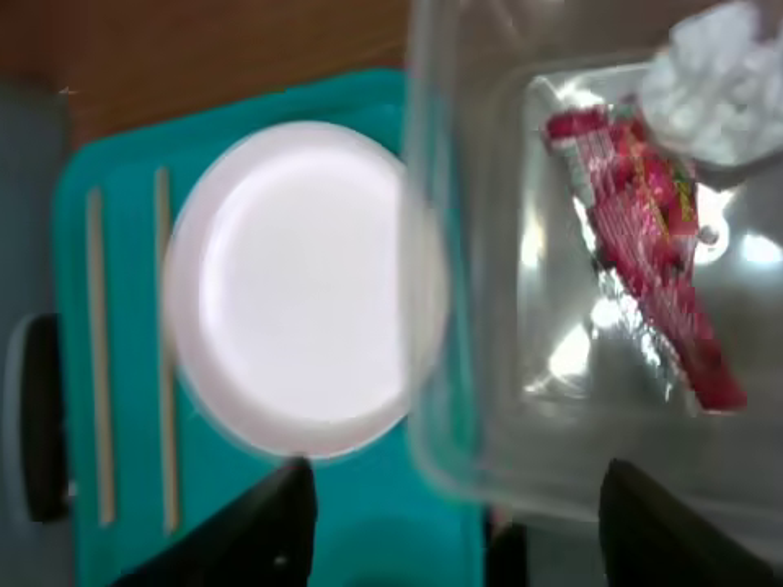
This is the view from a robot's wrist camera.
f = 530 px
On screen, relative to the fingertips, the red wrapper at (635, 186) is higher.
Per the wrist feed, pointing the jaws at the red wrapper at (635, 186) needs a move up.
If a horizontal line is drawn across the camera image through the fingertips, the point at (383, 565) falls below it.
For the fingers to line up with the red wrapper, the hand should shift 0.073 m to the right.
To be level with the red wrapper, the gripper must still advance 0.143 m.
